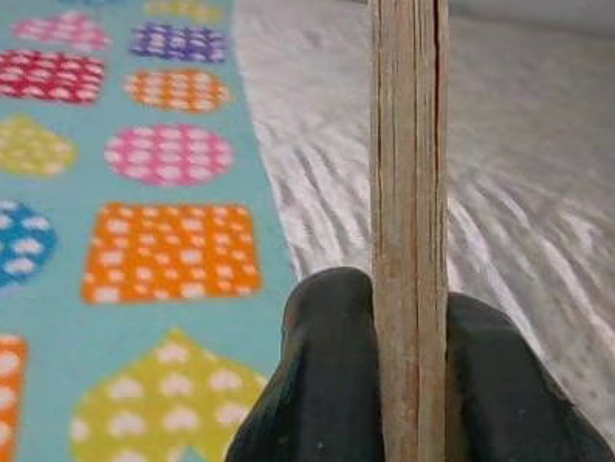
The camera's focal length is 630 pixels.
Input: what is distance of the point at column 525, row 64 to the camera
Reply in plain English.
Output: Looks like 1133 mm.
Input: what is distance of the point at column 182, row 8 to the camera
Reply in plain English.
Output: Looks like 1047 mm.
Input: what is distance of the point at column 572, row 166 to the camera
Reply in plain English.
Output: Looks like 773 mm.
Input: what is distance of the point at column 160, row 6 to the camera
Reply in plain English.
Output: Looks like 1034 mm.
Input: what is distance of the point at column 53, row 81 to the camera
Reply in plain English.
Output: Looks like 758 mm.
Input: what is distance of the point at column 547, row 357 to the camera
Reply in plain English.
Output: Looks like 463 mm.
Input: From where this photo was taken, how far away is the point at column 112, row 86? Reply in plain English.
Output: Its depth is about 771 mm.
